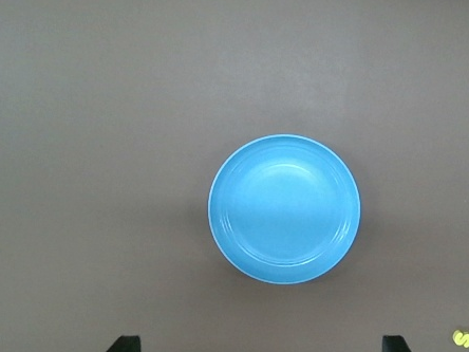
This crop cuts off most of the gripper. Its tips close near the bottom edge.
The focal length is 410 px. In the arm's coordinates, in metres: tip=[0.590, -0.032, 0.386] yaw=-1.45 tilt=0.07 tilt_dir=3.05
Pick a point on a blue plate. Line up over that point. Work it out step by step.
Blue plate: at (283, 203)
Where the gripper would land: (285, 192)
Error right in the image: about -0.002 m
Error up in the image: about -0.015 m
Image right, in the arm's axes = (cos(yaw), sin(yaw)) = (cos(-1.45), sin(-1.45)) = (0.121, -0.993)
Image up, in the arm's axes = (-sin(yaw), cos(yaw)) = (0.993, 0.121)
Move = error right * image right + error up * image up = -0.002 * (0.121, -0.993) + (-0.015) * (0.993, 0.121) = (-0.015, 0.000) m
Goal = tip + move = (0.590, -0.032) + (-0.015, 0.000) = (0.575, -0.032) m
Distance to move = sqrt((-0.015)^2 + 0.000^2) = 0.015 m
Lined up before the move (within 0.02 m)? 0.015 < 0.02, so yes
